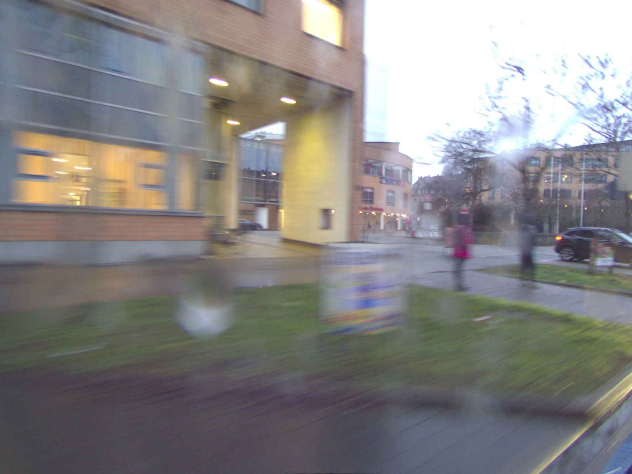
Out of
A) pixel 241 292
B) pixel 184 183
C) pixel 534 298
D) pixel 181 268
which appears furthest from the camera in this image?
pixel 184 183

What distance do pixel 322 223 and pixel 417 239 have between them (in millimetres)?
13489

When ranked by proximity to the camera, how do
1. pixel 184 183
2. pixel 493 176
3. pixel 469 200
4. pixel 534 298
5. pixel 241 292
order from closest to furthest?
pixel 241 292 < pixel 534 298 < pixel 184 183 < pixel 493 176 < pixel 469 200

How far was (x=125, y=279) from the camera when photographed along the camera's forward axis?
8296mm

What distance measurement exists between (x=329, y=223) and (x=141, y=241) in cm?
894

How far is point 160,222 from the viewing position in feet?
38.1

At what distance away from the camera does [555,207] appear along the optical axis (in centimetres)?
4115

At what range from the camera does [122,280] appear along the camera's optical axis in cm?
821

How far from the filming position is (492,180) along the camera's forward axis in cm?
2811

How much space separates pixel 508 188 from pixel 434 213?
21.1 feet

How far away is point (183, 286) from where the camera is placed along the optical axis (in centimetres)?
783

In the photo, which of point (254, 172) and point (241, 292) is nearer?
point (241, 292)

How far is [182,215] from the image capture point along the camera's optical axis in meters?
12.0

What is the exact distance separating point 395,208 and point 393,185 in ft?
12.3

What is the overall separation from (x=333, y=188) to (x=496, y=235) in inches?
796

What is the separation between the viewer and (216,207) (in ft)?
58.5

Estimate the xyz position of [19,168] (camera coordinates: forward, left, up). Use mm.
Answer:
(13591, 9903, 2230)

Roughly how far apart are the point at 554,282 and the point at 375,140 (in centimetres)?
908

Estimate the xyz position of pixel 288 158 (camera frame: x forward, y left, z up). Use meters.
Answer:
(19.99, 1.35, 3.83)

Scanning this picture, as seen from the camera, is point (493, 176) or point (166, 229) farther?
point (493, 176)

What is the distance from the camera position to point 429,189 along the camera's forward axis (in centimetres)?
3116

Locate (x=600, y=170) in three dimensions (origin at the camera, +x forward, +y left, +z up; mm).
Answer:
(18464, -13906, 3105)

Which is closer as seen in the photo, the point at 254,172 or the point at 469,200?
the point at 469,200
